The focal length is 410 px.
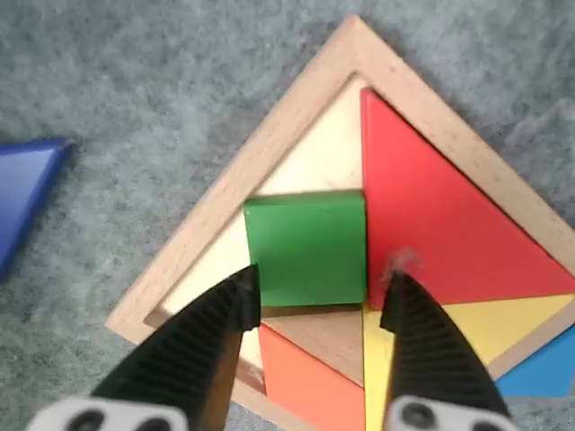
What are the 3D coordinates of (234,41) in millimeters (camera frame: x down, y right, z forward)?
(-46, -13, 112)

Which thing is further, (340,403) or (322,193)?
(340,403)

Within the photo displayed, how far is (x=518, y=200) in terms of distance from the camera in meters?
0.120

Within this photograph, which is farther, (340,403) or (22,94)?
(340,403)

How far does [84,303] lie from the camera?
14.5 centimetres

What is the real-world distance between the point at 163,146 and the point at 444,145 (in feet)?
0.267

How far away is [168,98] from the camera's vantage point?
4.63 inches

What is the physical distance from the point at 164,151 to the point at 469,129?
3.44 inches

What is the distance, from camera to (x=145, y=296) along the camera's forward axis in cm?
13.4

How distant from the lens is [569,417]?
0.575 feet

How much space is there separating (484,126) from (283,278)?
0.247 feet

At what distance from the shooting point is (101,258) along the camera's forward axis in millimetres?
138

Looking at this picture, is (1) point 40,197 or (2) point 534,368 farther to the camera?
(2) point 534,368

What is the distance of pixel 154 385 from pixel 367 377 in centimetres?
9.0

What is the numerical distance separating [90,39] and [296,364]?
12.1 cm

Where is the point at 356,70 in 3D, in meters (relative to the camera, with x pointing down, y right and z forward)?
(-0.037, 0.019, 0.107)

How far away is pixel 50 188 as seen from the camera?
0.127 m

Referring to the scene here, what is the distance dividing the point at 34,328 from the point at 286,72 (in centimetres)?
12.8

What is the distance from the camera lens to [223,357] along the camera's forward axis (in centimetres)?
9.2

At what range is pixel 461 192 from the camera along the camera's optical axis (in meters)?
0.118

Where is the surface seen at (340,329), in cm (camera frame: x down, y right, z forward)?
(4.0, 2.0, 13.8)
